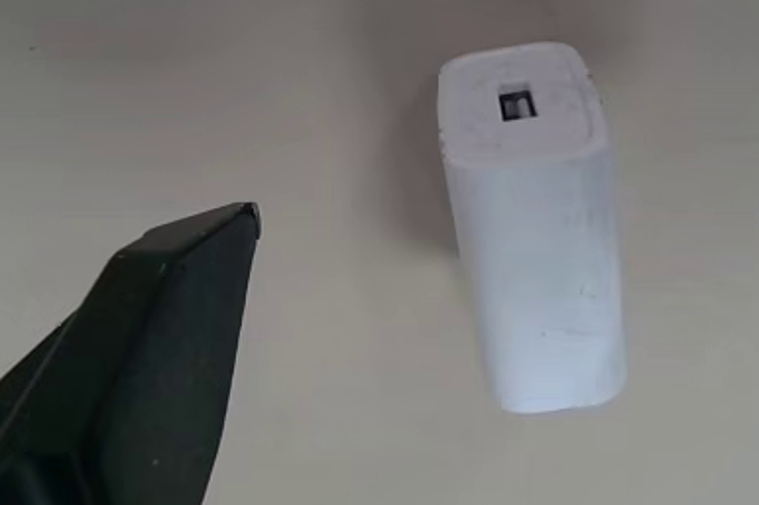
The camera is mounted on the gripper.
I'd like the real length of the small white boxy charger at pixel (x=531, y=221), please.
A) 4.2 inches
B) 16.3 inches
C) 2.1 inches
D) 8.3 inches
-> C
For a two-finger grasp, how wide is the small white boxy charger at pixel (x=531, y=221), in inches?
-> 0.8 inches
